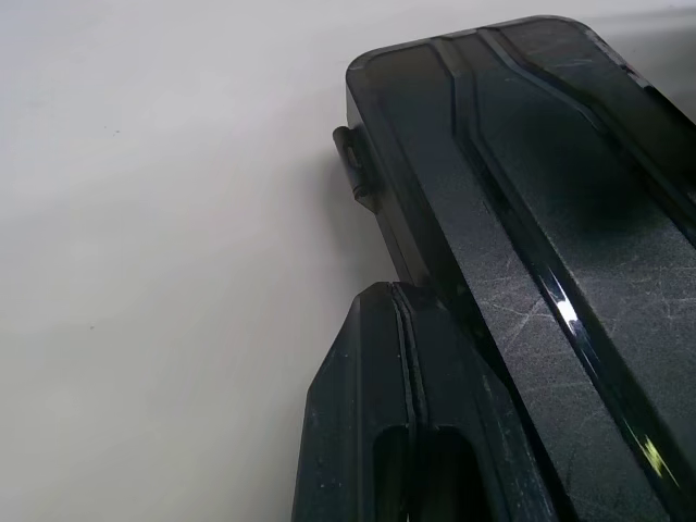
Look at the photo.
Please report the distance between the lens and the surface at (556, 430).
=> roughly 6.8 cm
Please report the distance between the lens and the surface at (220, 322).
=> roughly 11.8 cm
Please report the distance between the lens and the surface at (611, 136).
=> roughly 10.3 cm
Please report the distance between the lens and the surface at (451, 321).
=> roughly 7.8 cm
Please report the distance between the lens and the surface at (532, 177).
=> roughly 9.7 cm
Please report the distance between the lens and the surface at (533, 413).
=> roughly 6.9 cm
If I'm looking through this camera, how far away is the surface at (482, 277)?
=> roughly 8.4 cm
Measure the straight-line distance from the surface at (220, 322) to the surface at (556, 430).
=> roughly 8.6 cm
